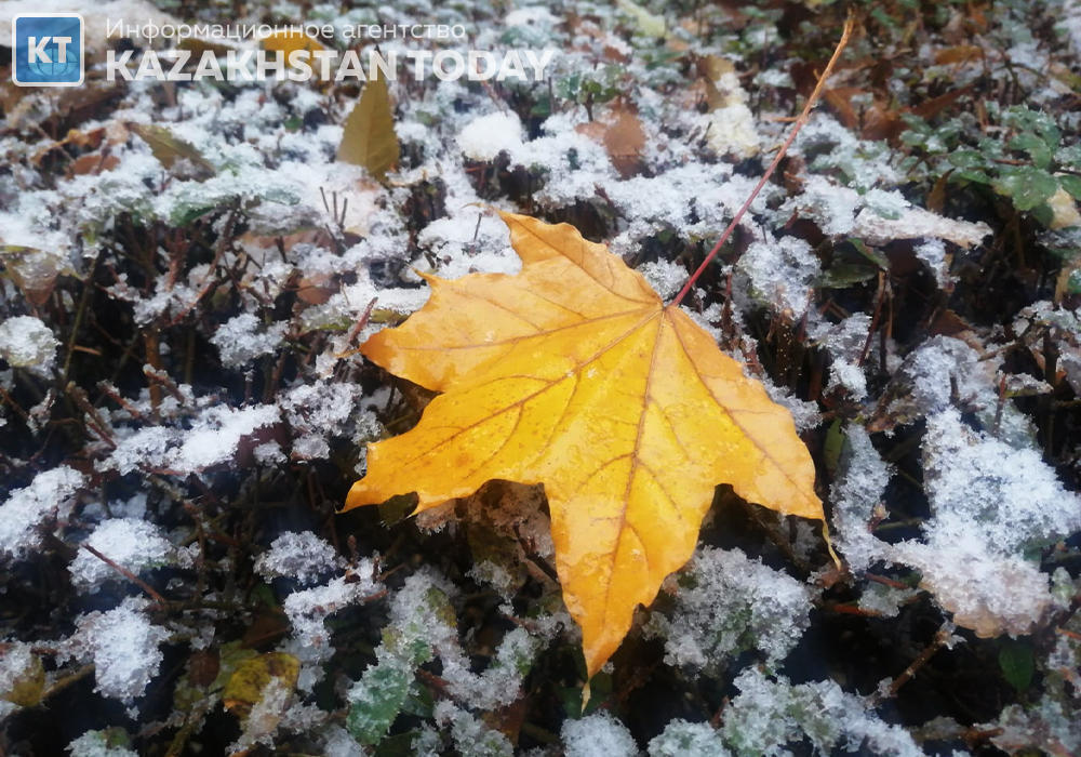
### Taking depth into account, what's the distance between the yellow maple leaf located at column 583, row 417 and the maple leaf stem located at column 775, row 160? (Unit: centimeters)
Taking depth into account, the yellow maple leaf located at column 583, row 417 and the maple leaf stem located at column 775, row 160 are 11.5 cm apart.

### The yellow maple leaf located at column 583, row 417 is how far from the camera? (Unit: centimeters)
The yellow maple leaf located at column 583, row 417 lies at roughly 20.7 cm from the camera.

### Can you estimate how far the point at column 202, row 303 is from the point at column 883, row 650? (Unit: centimeters)
The point at column 883, row 650 and the point at column 202, row 303 are 24.8 cm apart.

### Along the viewing direction, how far away is the maple leaf stem? (Unit: centimeters)
Judging by eye, the maple leaf stem is 25.3 cm from the camera.

### Is the point at column 435, row 358 more remote from the camera than the point at column 202, row 303?
no

